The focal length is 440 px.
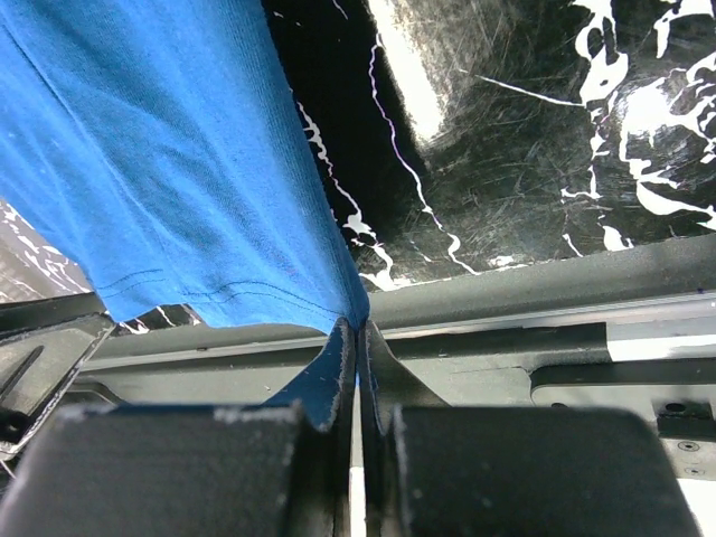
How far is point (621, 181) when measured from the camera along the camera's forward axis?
118 mm

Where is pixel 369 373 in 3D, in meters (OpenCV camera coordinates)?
(0.002, 0.022, 0.098)

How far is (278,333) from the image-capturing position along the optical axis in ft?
0.859

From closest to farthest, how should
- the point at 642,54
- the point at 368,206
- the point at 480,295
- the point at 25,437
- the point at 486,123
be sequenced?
the point at 642,54 → the point at 486,123 → the point at 368,206 → the point at 480,295 → the point at 25,437

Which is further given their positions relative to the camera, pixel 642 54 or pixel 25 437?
pixel 25 437

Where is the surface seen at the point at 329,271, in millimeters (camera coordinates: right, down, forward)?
(-11, -1, 150)

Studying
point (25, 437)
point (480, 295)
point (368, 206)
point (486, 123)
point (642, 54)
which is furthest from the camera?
point (25, 437)

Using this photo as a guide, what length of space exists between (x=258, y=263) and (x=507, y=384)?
0.121 m

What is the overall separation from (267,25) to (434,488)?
13.0 centimetres

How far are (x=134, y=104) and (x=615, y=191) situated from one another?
16.0 cm

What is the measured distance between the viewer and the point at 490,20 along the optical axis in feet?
0.338

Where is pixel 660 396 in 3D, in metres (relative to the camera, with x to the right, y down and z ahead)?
(0.109, 0.045, 0.158)

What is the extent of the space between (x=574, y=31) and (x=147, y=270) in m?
0.214

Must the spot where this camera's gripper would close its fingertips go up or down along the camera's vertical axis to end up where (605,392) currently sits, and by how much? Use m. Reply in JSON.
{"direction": "down", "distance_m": 0.026}

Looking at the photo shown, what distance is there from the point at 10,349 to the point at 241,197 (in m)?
0.173

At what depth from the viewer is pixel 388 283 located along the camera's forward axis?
180mm

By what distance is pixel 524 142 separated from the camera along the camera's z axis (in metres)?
0.120

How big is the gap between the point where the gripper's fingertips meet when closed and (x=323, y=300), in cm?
2.2

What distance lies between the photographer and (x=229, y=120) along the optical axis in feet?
0.446

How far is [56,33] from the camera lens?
14.6 centimetres

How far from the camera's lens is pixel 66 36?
5.77 inches

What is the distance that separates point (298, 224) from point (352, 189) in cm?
2.3

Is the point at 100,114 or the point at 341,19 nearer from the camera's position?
the point at 341,19

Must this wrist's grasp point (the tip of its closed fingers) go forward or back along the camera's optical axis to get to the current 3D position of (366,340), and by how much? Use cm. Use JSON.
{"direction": "back", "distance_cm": 2.5}

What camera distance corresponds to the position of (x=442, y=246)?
6.17 inches

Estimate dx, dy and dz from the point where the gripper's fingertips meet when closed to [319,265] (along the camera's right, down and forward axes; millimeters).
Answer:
(-13, -22, 3)

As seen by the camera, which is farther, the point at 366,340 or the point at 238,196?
the point at 238,196
